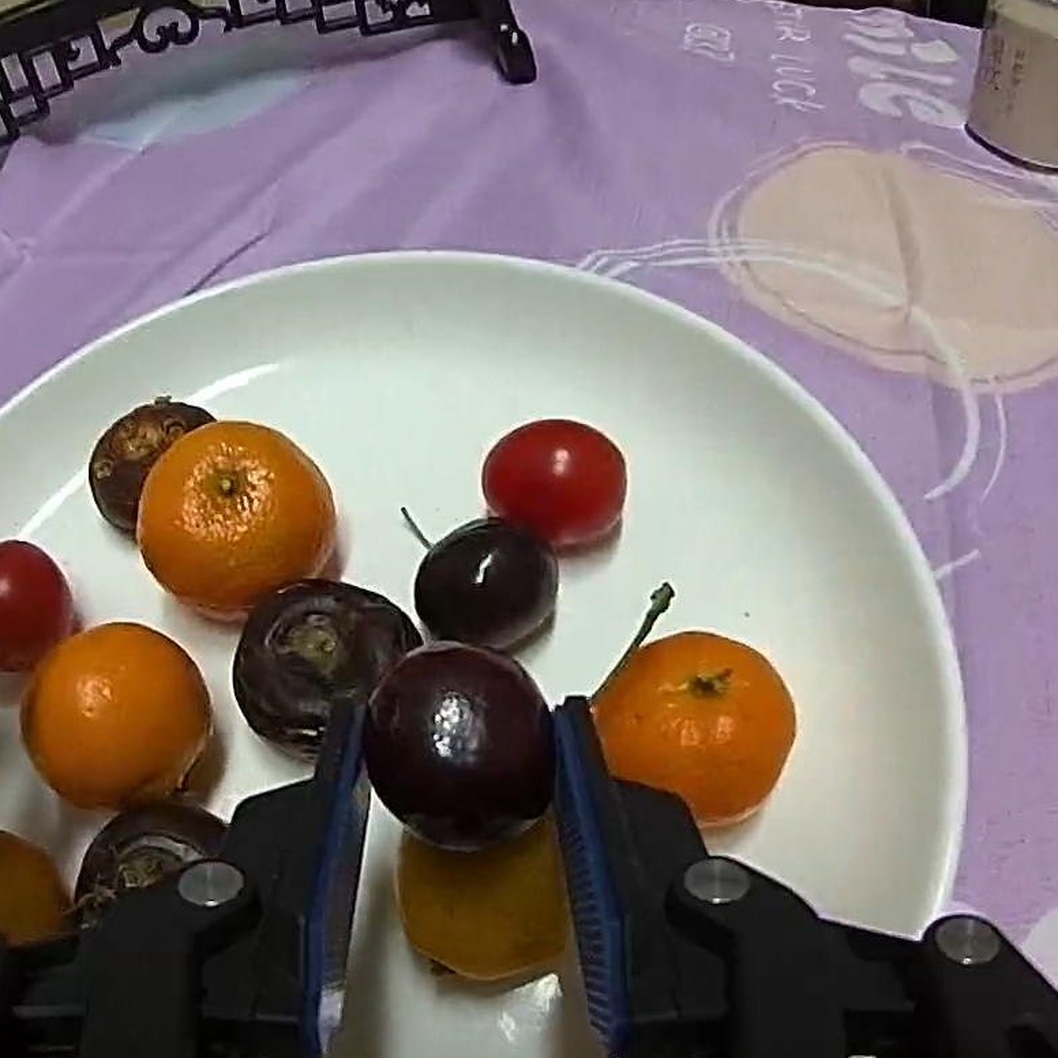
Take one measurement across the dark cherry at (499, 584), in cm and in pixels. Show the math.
Physical size ≈ 2.9 cm
Endpoints: (419, 570), (558, 595)
Size in the image = √((558 − 419)² + (595 − 570)²) = 141 px
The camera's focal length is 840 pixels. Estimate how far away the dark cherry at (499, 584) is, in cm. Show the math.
Distance from the camera = focal length × physical size / size in the image = 840 × 2.9 / 141 = 17.3 cm
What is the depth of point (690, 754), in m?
0.138
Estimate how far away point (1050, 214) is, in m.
0.283
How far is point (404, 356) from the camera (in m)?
0.235
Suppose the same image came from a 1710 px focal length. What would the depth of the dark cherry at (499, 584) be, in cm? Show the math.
Distance from the camera = focal length × physical size / size in the image = 1710 × 2.9 / 141 = 35.2 cm
